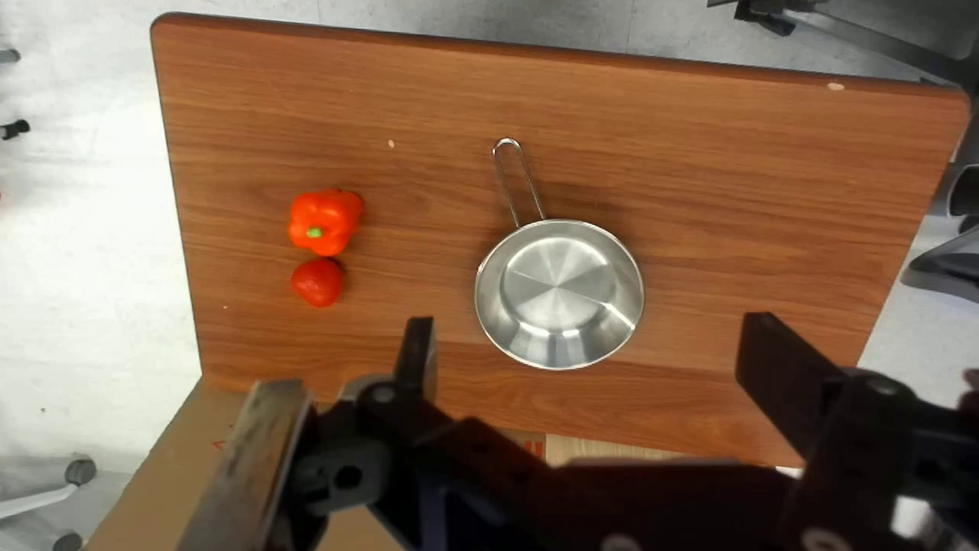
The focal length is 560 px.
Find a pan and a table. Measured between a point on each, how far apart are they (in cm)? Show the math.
Pan: at (557, 294), depth ≈ 47.0 cm
Table: at (726, 191), depth ≈ 42.7 cm
Gap in the image plane ≈ 14.7 cm
Depth gap = 47.0 − 42.7 = 4.3 cm
Total distance = √(gap in the image plane² + depth gap²) = √(14.7² + 4.3²) = 15.3 cm
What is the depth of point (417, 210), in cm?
46.0
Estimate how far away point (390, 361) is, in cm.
52.4
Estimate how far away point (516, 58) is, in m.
0.403
